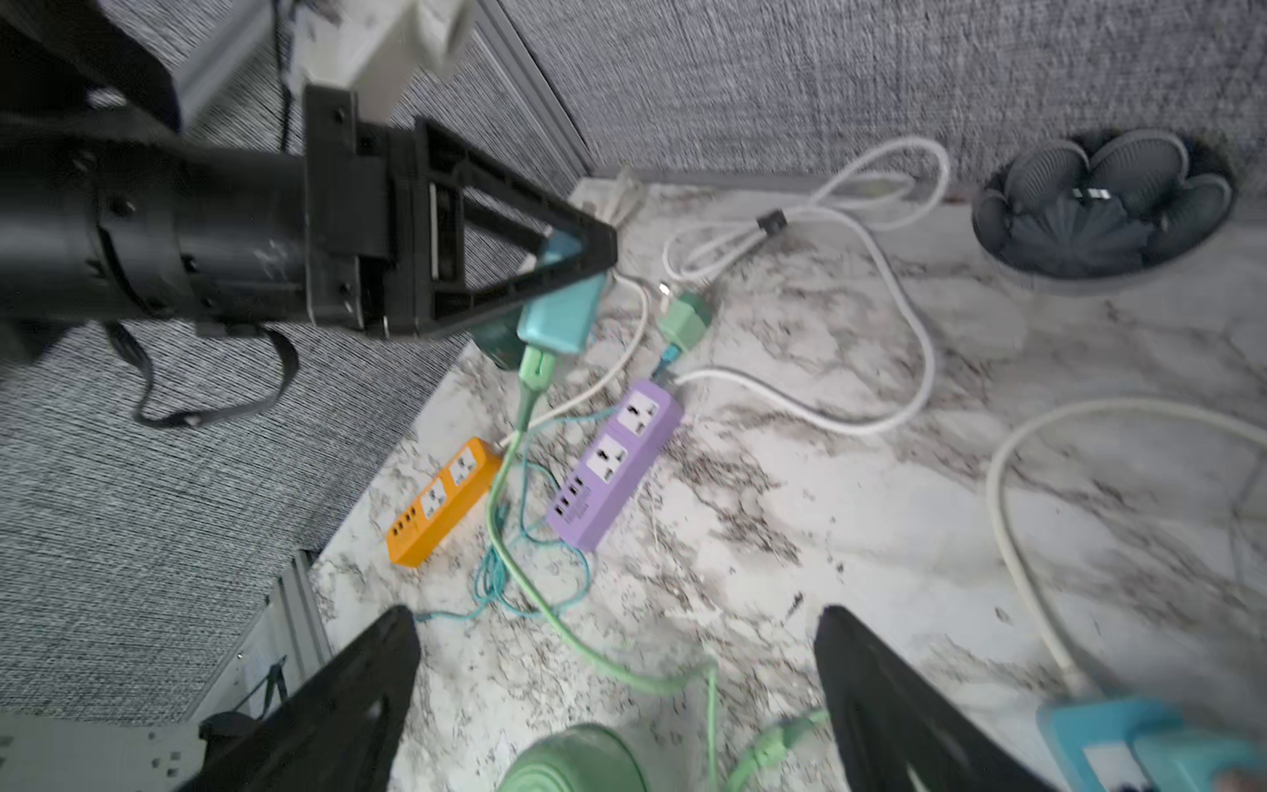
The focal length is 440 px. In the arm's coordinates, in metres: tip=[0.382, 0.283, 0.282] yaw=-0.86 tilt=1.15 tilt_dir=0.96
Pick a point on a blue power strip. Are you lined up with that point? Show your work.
Blue power strip: pixel (1091, 734)
Where the gripper would land if lowered straight down: (821, 698)
Gap right in the picture ~ 0.118 m
Gap up in the picture ~ -0.016 m
Picture right, in the arm's axes = (cos(yaw), sin(yaw)) = (cos(-0.86), sin(-0.86)) = (0.652, -0.758)
Picture up, in the arm's axes = (-sin(yaw), cos(yaw)) = (0.758, 0.652)
Move = gap right * picture right + gap up * picture up = 0.118 * (0.652, -0.758) + (-0.016) * (0.758, 0.652) = (0.065, -0.100) m
New position = tip + move = (0.382, 0.283) + (0.065, -0.100) = (0.447, 0.183) m
Length of the move = sqrt(0.065**2 + (-0.100)**2) = 0.119 m
Lined up (within 0.02 m)? 0.119 >= 0.02, so no
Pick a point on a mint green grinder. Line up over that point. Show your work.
Mint green grinder: pixel (572, 757)
Where the gripper would land if lowered straight down: (821, 698)
Gap right in the picture ~ -0.124 m
Gap up in the picture ~ -0.028 m
Picture right, in the arm's axes = (cos(yaw), sin(yaw)) = (cos(-0.86), sin(-0.86)) = (0.652, -0.758)
Picture up, in the arm's axes = (-sin(yaw), cos(yaw)) = (0.758, 0.652)
Move = gap right * picture right + gap up * picture up = -0.124 * (0.652, -0.758) + (-0.028) * (0.758, 0.652) = (-0.102, 0.076) m
New position = tip + move = (0.382, 0.283) + (-0.102, 0.076) = (0.280, 0.359) m
Length of the move = sqrt((-0.102)**2 + 0.076**2) = 0.127 m
Lined up to begin with (within 0.02 m)? 0.127 >= 0.02, so no
